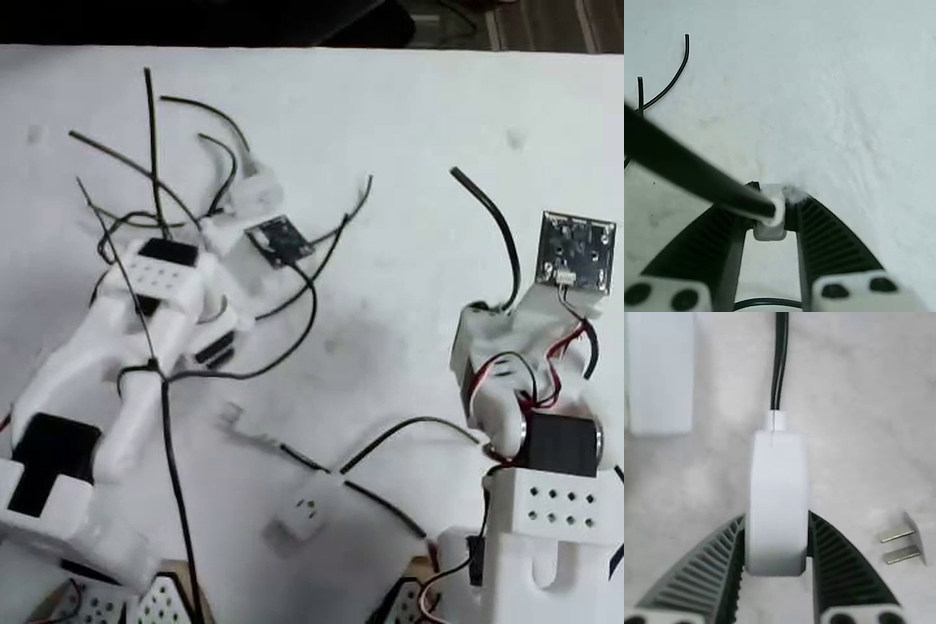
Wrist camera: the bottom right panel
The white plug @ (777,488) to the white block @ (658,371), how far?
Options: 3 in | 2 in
2 in
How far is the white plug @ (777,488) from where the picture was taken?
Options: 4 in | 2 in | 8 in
4 in
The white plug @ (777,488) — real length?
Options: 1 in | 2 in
2 in
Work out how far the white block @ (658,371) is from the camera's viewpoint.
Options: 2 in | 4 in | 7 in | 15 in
4 in
